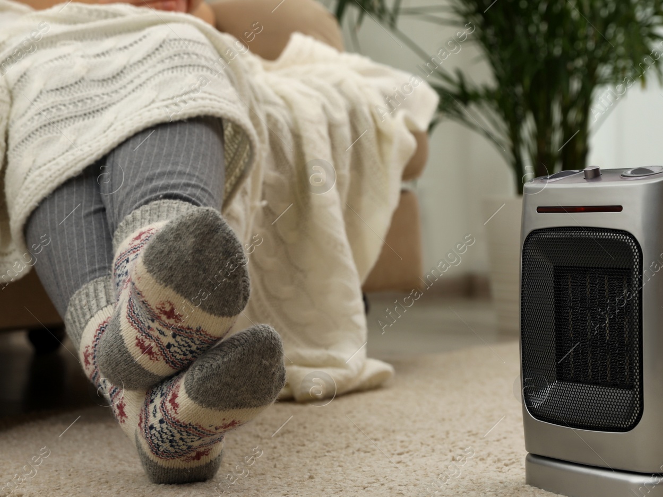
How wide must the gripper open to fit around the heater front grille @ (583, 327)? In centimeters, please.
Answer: Roughly 9.4 cm
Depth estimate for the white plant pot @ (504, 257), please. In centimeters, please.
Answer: Roughly 209.3 cm
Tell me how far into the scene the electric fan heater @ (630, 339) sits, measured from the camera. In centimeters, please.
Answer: Roughly 90.9 cm
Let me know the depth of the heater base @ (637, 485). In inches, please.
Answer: Roughly 35.8 in
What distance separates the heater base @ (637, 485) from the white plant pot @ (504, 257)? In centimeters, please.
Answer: Roughly 120.0 cm
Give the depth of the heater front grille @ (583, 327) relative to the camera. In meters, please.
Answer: Roughly 0.932 m
